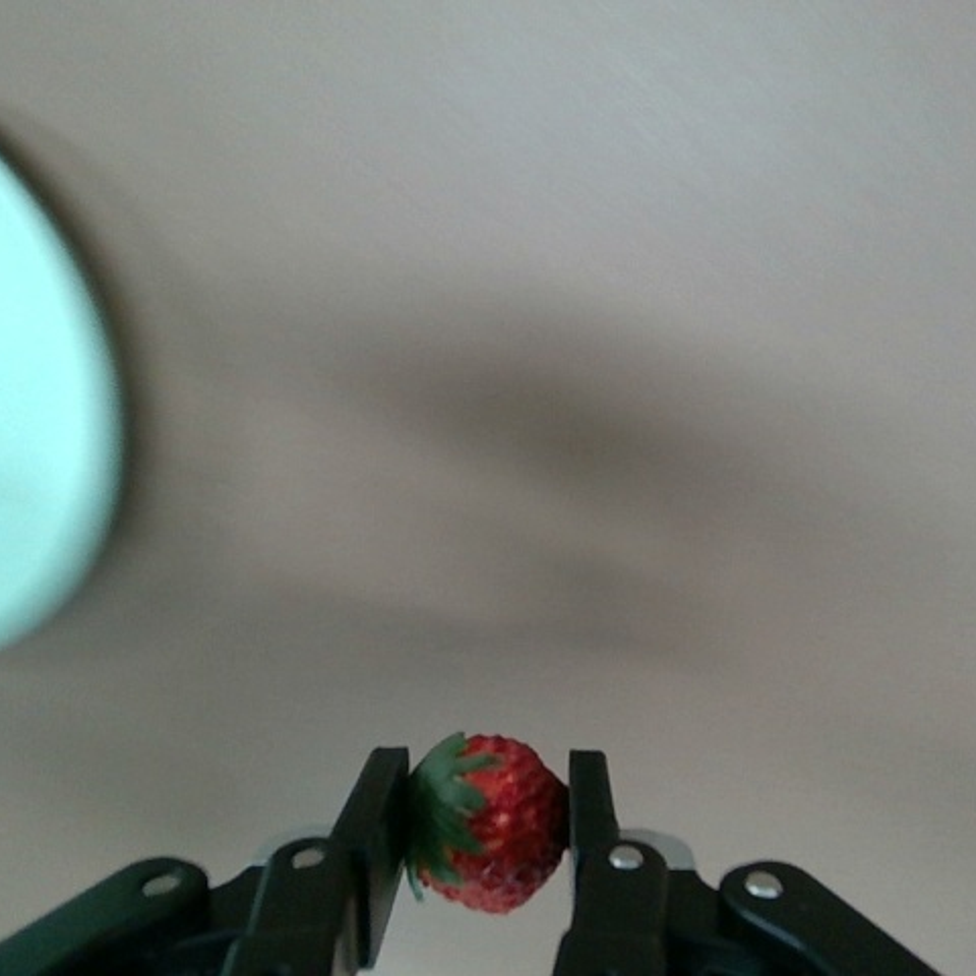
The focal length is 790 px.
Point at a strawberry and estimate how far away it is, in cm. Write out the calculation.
Pixel: (491, 808)
Endpoints: (485, 909), (490, 736)
Size in the image = sqrt((490 - 485)**2 + (909 - 736)**2) = 173 px
Real size ~ 2.9 cm
Depth = focal length * real size / size in the image = 790 * 2.9 / 173 = 13.2 cm
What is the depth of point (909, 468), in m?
0.246
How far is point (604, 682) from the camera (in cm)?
27.7
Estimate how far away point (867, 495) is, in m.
0.249
